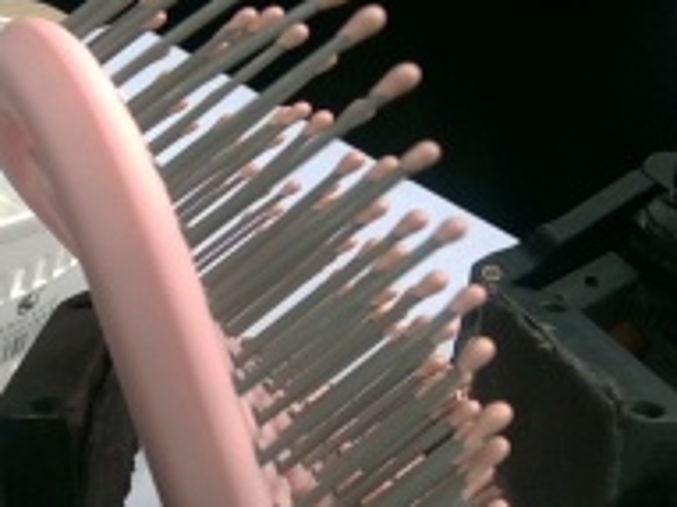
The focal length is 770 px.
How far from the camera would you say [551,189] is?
1.335m

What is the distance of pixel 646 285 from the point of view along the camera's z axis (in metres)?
0.198

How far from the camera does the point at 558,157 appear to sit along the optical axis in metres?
1.294

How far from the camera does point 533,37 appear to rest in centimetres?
124.4

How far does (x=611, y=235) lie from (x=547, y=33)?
3.642ft

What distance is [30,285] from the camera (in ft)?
0.665

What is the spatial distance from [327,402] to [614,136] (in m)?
1.266

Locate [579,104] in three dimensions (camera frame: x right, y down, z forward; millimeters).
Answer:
(366, -228, 1258)

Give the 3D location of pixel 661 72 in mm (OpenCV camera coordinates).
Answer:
(468, -264, 1212)

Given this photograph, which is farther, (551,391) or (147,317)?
(551,391)

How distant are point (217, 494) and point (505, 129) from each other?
1.290 m

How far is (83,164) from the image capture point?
5.9cm

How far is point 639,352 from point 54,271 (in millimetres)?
157

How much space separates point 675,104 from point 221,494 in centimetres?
128.8

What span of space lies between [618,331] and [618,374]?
0.133 meters

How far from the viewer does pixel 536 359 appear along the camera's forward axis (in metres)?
0.088

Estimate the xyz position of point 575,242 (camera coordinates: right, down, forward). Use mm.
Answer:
(58, -2, 200)

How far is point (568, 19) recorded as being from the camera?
122.3 cm

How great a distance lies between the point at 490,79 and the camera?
128.1 cm

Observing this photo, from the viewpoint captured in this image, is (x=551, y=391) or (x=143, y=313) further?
(x=551, y=391)
